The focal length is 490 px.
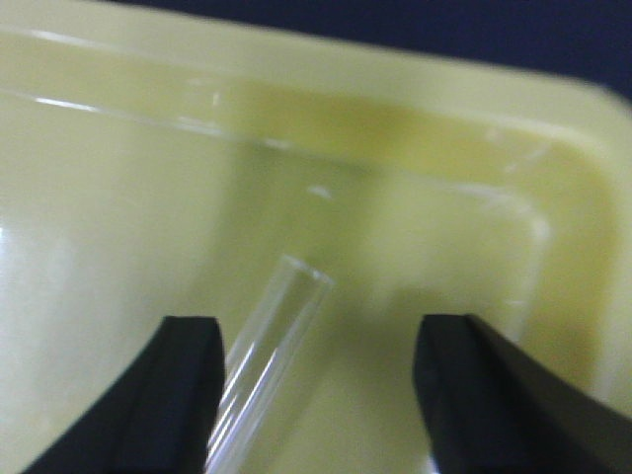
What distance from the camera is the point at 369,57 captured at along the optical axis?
13.5 centimetres

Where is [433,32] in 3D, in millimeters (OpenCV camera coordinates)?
(40, -66, 169)

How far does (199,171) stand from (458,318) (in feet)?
0.34

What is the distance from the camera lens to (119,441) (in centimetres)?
7.2

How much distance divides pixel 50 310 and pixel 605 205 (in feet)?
0.58

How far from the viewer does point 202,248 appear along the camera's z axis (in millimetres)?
169

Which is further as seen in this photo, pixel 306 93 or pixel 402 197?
pixel 402 197

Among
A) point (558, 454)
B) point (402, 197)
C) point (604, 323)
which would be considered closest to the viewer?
point (558, 454)

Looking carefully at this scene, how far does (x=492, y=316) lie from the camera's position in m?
0.15

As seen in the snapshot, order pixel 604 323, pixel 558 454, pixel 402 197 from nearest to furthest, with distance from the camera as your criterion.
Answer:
pixel 558 454, pixel 604 323, pixel 402 197

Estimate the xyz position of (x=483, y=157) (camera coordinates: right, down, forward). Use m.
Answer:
(0.048, -0.019, 0.142)

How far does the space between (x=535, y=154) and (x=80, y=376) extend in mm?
162

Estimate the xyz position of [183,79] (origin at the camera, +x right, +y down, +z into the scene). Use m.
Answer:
(-0.041, -0.043, 0.149)

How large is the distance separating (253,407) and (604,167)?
124 millimetres

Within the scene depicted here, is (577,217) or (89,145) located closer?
(577,217)

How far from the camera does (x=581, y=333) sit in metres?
0.12

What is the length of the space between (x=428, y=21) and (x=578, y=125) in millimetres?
69

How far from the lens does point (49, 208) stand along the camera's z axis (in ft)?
0.59

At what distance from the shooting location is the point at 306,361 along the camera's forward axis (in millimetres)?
159

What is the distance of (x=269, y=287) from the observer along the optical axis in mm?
164

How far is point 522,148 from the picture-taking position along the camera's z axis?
0.437 feet

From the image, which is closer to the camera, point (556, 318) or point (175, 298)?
point (556, 318)
